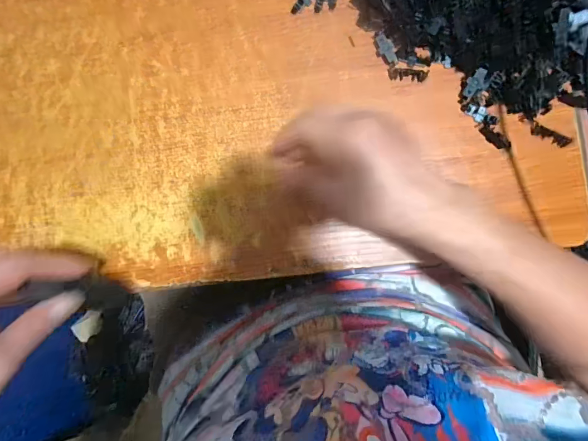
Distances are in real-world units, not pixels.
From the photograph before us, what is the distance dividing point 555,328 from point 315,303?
0.693 ft

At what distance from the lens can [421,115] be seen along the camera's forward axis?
0.336 metres

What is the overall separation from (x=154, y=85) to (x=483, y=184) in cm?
32.2

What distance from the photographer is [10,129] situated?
14.12 inches

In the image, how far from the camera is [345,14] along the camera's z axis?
335 millimetres

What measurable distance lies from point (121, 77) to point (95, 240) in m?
0.154

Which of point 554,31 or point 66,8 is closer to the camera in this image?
point 554,31

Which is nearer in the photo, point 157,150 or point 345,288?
point 157,150

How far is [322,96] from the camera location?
1.103 ft

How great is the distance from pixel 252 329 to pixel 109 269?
5.89 inches

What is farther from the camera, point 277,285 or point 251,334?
point 277,285

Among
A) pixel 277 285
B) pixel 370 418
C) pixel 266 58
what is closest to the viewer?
pixel 370 418

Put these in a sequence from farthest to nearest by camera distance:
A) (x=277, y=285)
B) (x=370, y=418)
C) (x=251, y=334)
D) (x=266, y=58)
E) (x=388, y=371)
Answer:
(x=277, y=285), (x=251, y=334), (x=266, y=58), (x=388, y=371), (x=370, y=418)

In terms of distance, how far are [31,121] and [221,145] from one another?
180 mm

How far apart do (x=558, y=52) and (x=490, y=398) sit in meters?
0.276

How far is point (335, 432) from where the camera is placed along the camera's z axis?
0.221 m

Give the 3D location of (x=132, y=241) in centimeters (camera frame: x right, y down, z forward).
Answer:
(-14.8, 1.7, 35.5)

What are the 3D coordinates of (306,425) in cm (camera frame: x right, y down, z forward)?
(0.8, 11.9, 23.3)

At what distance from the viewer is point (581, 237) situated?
33.1cm

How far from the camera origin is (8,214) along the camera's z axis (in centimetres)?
36.1

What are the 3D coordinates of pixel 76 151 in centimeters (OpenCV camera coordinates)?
(-20.3, -6.7, 35.5)

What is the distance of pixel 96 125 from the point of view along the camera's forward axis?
35.2 centimetres

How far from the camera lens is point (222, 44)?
34.3cm
